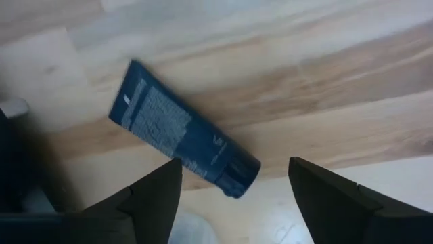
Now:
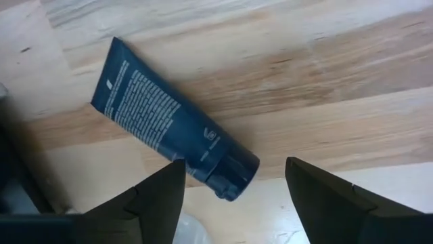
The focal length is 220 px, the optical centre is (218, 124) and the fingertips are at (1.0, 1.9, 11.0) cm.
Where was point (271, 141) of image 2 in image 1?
[269, 145]
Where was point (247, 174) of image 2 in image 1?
[251, 175]
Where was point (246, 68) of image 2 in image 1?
[246, 84]
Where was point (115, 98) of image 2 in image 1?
[133, 112]
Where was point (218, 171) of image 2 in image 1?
[226, 172]
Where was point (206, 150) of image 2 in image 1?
[215, 155]
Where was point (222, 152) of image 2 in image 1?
[228, 156]
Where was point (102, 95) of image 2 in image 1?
[120, 109]
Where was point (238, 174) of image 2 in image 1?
[243, 175]
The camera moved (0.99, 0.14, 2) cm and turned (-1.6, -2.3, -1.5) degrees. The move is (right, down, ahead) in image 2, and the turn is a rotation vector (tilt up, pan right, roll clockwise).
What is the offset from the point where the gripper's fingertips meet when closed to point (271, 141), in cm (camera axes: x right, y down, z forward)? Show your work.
Match in image 1: (269, 145)
Lens distortion: small
Corrected for the turn = (269, 145) rotated by (1.6, 2.3, 1.5) degrees = (278, 140)
Disparity in x = 278 - 271 = 7 px, too small to triangulate
Estimated depth: about 13.9 cm
Right of the camera = (x - centre x) * depth / focal length = (271 - 218) * 13.9 / 220 = 3.3 cm
Down from the camera = (y - centre y) * depth / focal length = (141 - 124) * 13.9 / 220 = 1.1 cm
From the fingertips = (right, down, depth) - fingertips = (3.3, 1.1, 13.9) - (1.0, 1.9, 11.0) = (2.3, -0.8, 2.9) cm
Is that point where the fingertips would close? no
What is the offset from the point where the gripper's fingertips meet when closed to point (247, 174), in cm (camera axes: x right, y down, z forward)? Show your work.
Match in image 1: (251, 175)
Lens distortion: small
Corrected for the turn = (251, 175) rotated by (1.6, 2.3, 1.5) degrees = (259, 170)
Disparity in x = 259 - 247 = 12 px
Pixels from centre = 259 - 218 = 41 px
Depth = (focal length * move right - pixels from centre * move ahead) / disparity = (220 * 0.99 - 41 * 2) / 12 = (217.8 - 82) / 12 = 135.8 / 12 = 11.3 cm
Right of the camera = (x - centre x) * depth / focal length = (247 - 218) * 11.3 / 220 = 1.5 cm
Down from the camera = (y - centre y) * depth / focal length = (174 - 124) * 11.3 / 220 = 2.6 cm
From the fingertips = (right, down, depth) - fingertips = (1.5, 2.6, 11.3) - (1.0, 1.9, 11.0) = (0.5, 0.7, 0.3) cm
Is that point where the fingertips would close? yes
